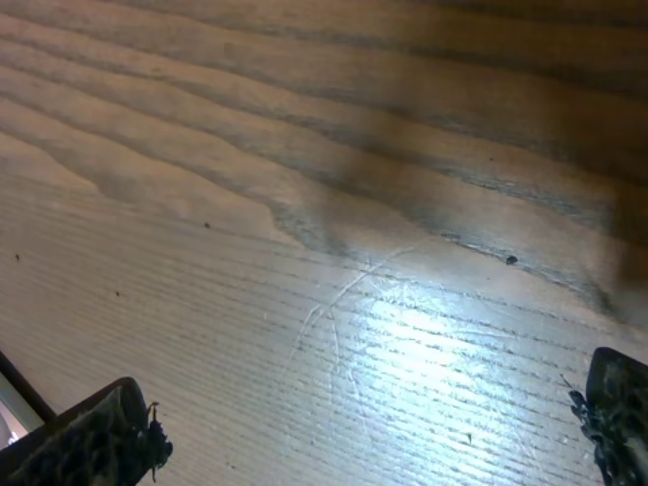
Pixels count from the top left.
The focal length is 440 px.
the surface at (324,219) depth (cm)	13.4
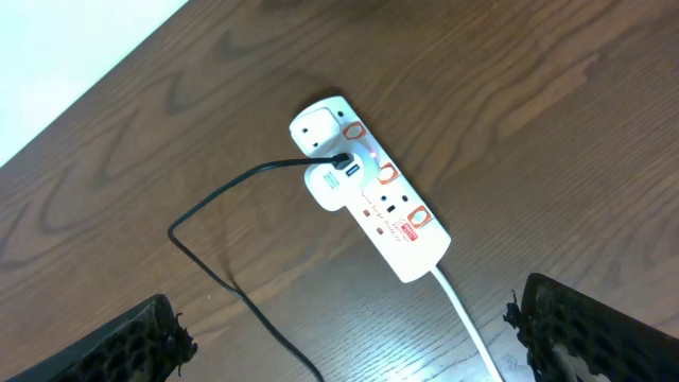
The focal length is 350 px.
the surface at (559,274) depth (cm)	34.1
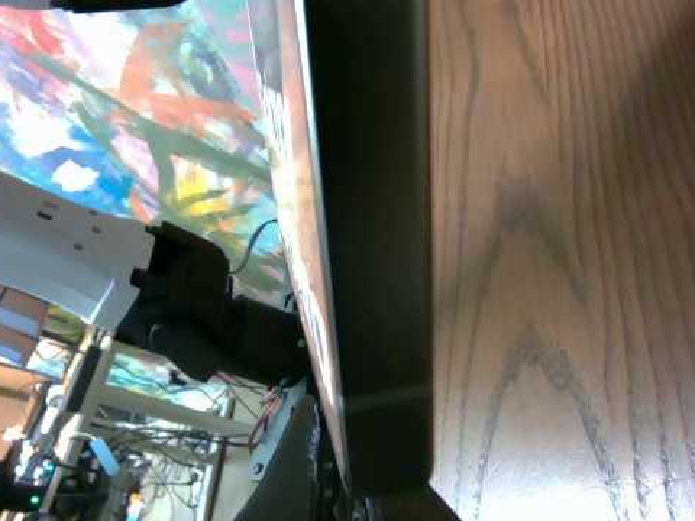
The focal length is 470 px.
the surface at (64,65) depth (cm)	86.5
